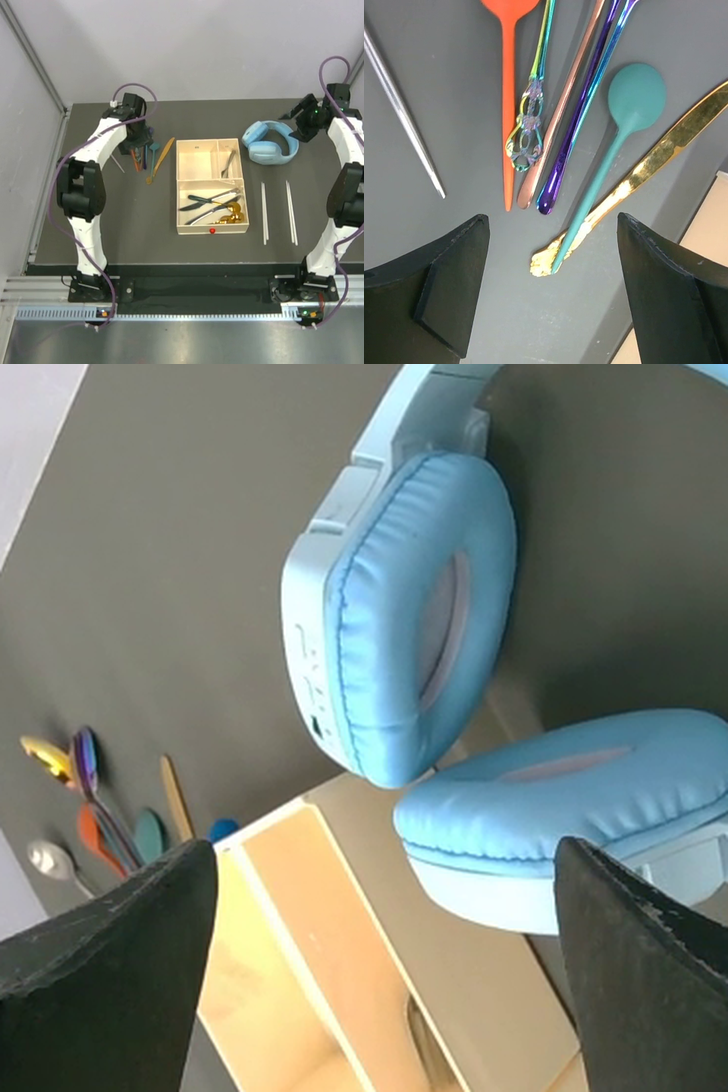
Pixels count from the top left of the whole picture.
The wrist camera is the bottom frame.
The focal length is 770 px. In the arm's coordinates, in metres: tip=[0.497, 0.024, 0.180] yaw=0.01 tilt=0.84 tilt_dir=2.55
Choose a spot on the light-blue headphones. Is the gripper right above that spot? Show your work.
Light-blue headphones: pixel (404, 623)
Where the gripper would land: (709, 660)
Gap right in the image ≈ -0.063 m
Gap up in the image ≈ 0.018 m
Image right, in the arm's axes = (cos(yaw), sin(yaw)) = (cos(0.01), sin(0.01)) = (1.000, 0.010)
Image up, in the arm's axes = (-sin(yaw), cos(yaw)) = (-0.010, 1.000)
Move = gap right × image right + gap up × image up = -0.063 × (1.000, 0.010) + 0.018 × (-0.010, 1.000) = (-0.063, 0.017) m
New position = tip + move = (0.497, 0.024) + (-0.063, 0.017) = (0.434, 0.041) m
Length of the move = √((-0.063)² + 0.017²) = 0.065 m
Lined up (within 0.02 m)? 0.065 ≥ 0.02, so no
